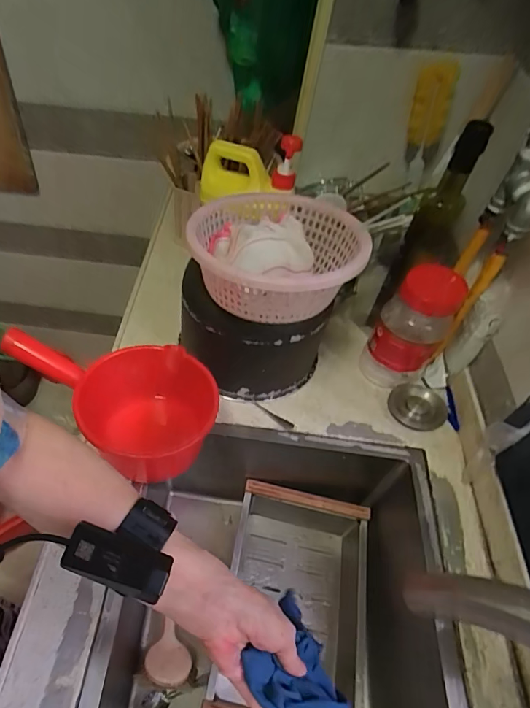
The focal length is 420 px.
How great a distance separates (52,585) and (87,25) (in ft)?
3.362

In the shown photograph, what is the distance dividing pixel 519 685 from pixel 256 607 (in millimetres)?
348

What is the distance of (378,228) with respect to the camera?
0.763m

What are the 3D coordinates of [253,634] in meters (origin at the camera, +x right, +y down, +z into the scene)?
(-0.008, 0.210, 0.279)

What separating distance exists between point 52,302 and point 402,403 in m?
1.207

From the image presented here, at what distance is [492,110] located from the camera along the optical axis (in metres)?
0.792

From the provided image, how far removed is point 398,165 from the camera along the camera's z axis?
85.4 centimetres

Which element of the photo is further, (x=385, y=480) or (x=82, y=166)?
(x=82, y=166)

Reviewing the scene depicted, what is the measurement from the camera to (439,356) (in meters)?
0.729

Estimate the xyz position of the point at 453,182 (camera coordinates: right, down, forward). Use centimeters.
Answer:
(22.9, -20.1, 65.9)

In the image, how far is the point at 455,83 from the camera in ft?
2.436

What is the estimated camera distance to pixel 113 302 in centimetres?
138.4

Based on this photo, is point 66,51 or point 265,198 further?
point 66,51

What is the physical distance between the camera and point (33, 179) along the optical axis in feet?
3.677

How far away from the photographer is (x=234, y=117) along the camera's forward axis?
2.988 ft

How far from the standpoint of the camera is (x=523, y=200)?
59.3cm

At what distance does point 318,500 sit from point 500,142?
0.644 metres

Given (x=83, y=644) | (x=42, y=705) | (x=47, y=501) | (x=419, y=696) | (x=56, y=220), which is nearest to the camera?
(x=47, y=501)

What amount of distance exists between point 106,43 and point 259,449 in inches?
35.01

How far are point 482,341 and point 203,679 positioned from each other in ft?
2.028

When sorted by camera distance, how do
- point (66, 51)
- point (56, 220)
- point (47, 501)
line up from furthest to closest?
point (56, 220)
point (66, 51)
point (47, 501)

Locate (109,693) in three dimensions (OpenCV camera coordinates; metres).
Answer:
(-0.210, 0.467, 0.463)

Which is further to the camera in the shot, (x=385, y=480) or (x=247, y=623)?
(x=385, y=480)
